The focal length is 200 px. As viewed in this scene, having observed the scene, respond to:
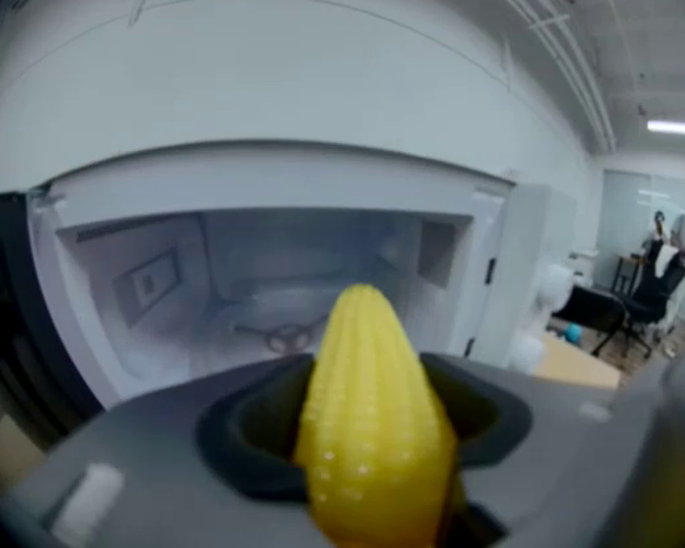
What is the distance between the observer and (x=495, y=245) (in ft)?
0.401

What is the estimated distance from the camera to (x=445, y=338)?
0.155 meters

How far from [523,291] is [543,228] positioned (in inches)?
1.96

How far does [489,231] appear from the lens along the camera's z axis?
0.116 meters

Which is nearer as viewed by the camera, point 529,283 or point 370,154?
point 370,154

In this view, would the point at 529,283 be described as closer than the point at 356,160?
No

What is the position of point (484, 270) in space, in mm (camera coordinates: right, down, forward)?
(107, -1, 128)

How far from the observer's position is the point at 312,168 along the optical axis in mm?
77

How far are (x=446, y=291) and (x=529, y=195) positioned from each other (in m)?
0.097

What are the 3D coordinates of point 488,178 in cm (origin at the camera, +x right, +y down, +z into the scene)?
(9.6, -6.3, 10.2)

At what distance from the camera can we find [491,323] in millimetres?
140

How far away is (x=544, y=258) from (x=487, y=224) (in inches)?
2.04

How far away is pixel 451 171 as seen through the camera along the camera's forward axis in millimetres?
92

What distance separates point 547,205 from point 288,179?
0.163 m

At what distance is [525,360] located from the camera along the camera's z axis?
125 millimetres

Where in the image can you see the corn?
(375,421)

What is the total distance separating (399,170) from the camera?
0.279 ft
